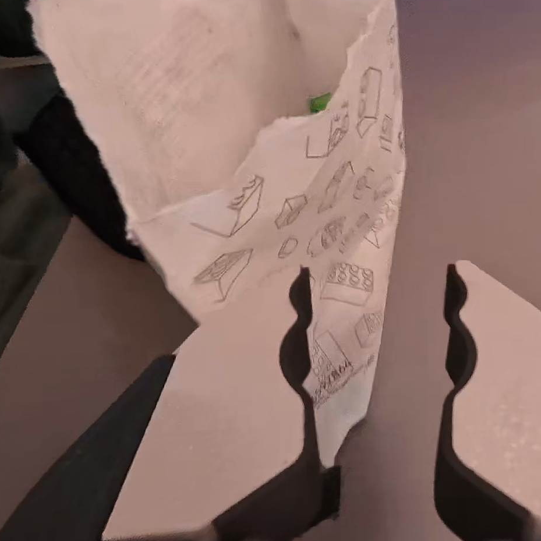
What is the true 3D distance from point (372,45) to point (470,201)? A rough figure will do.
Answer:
17 centimetres
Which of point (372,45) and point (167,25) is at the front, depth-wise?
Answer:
point (372,45)
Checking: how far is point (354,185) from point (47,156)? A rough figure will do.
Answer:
27 centimetres
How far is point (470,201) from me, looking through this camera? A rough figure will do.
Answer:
28 centimetres
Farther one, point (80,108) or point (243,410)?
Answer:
point (80,108)
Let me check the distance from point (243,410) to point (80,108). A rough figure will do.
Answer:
10 centimetres
